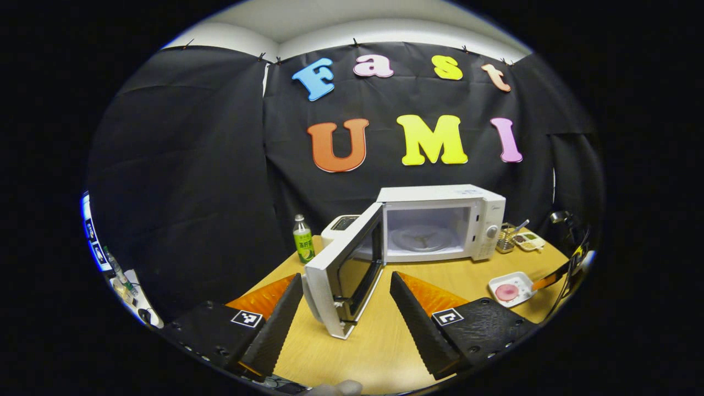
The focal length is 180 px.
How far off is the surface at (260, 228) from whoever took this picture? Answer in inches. Looking through the camera, the surface at (260, 228) is about 31.0 inches away.
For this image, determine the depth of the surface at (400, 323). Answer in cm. The surface at (400, 323) sits 27.2 centimeters from the camera.
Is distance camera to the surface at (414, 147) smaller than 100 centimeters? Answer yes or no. Yes.
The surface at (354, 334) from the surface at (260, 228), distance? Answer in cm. distance from the surface at (354, 334) to the surface at (260, 228) is roughly 71.5 centimeters
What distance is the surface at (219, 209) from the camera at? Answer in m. In this image, the depth of the surface at (219, 209) is roughly 0.620 meters.
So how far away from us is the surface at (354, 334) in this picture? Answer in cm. In this image, the depth of the surface at (354, 334) is roughly 25.6 centimeters.
